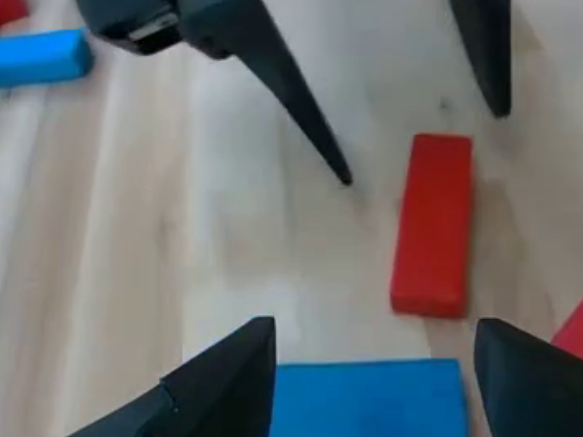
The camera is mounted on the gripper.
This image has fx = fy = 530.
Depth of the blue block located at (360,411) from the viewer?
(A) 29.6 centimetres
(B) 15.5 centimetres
(B) 15.5 centimetres
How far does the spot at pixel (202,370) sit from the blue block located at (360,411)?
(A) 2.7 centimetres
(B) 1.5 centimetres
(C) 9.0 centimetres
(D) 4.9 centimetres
(C) 9.0 centimetres
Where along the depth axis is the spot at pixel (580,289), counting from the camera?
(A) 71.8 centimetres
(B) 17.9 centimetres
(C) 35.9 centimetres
(B) 17.9 centimetres
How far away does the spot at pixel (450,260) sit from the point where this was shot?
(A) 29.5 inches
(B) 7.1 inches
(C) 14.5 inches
(B) 7.1 inches
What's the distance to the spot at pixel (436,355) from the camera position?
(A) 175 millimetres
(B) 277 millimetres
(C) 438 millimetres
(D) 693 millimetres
(A) 175 millimetres
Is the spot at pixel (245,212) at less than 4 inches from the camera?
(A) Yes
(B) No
(B) No
